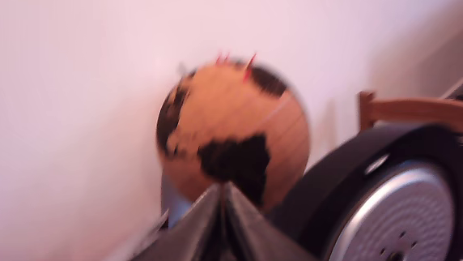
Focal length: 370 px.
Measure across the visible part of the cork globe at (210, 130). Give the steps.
True size ≈ 22.8 cm
Opposite edges: (157, 123), (309, 143)
Size in the image = √((309 - 157)² + (143 - 123)²) = 153 px
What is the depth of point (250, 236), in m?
0.091
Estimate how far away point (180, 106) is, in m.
0.516
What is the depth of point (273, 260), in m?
0.080
